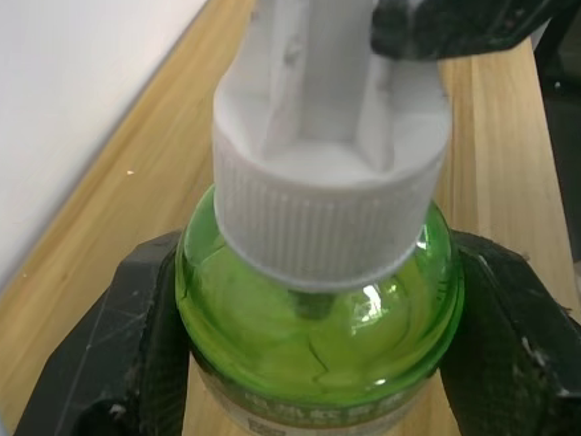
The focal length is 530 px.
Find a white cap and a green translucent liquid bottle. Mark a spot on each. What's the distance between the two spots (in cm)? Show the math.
White cap: pixel (333, 130), depth ≈ 5.4 cm
Green translucent liquid bottle: pixel (317, 371), depth ≈ 6.5 cm
Gap across the image ≈ 2.8 cm
Depth gap = 6.5 − 5.4 = 1.1 cm
Total distance = √(gap across the image² + depth gap²) = √(2.8² + 1.1²) = 3.0 cm
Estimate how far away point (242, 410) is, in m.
0.072
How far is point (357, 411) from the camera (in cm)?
6.7
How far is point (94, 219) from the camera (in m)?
0.315
